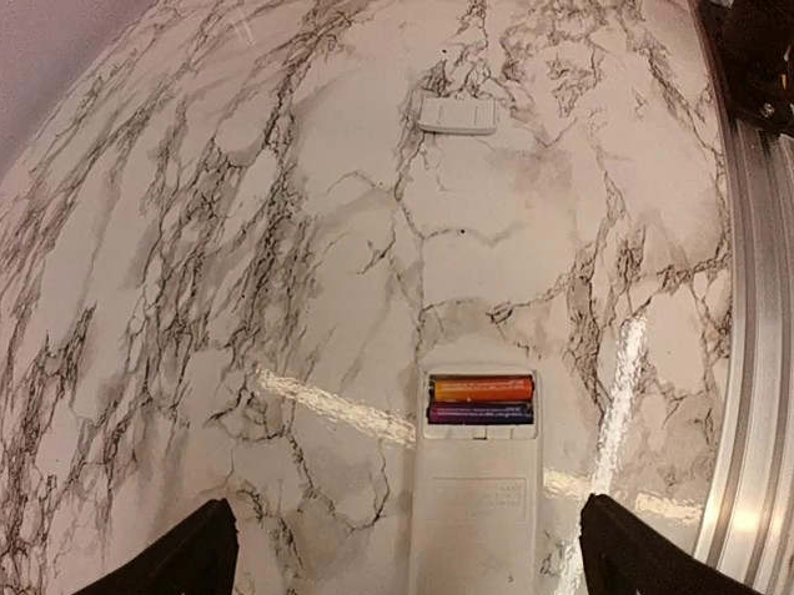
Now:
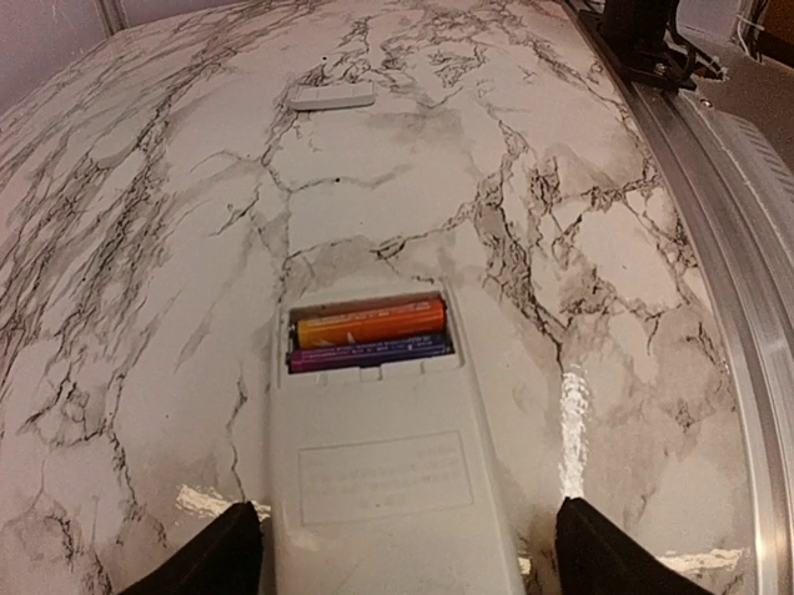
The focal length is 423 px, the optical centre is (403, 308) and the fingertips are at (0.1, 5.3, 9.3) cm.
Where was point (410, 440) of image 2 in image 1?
[496, 481]
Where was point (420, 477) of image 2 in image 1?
[499, 502]
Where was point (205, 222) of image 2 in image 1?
[350, 258]
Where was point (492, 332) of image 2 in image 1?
[560, 398]
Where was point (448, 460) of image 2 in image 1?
[516, 494]
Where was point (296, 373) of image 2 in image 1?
[433, 424]
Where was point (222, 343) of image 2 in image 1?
[374, 379]
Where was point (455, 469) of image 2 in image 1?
[518, 500]
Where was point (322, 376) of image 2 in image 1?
[449, 429]
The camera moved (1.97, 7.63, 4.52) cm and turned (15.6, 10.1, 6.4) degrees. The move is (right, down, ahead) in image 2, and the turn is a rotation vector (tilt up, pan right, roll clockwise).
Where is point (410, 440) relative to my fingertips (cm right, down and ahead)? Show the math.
In image 1: (496, 481)
Lens distortion: too large to triangulate
Estimated depth ≈ 9.6 cm
Right of the camera = (x − centre x) × depth / focal length = (410 − 403) × 9.6 / 423 = 0.2 cm
Down from the camera = (y − centre y) × depth / focal length = (440 − 308) × 9.6 / 423 = 3.0 cm
Offset = (right, down, depth) − fingertips = (0.2, 3.0, 9.6) − (0.1, 5.3, 9.3) = (0.1, -2.3, 0.3) cm
If I closed now, would that point be between the fingertips? no
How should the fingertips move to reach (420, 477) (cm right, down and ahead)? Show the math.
In image 1: (499, 502)
Lens distortion: too large to triangulate
Estimated depth ≈ 9.0 cm
Right of the camera ≈ 0.4 cm
Down from the camera ≈ 3.8 cm
Offset = (right, down, depth) − fingertips = (0.4, 3.8, 9.0) − (0.1, 5.3, 9.3) = (0.3, -1.5, -0.3) cm
If I closed now, would that point be between the fingertips? maybe
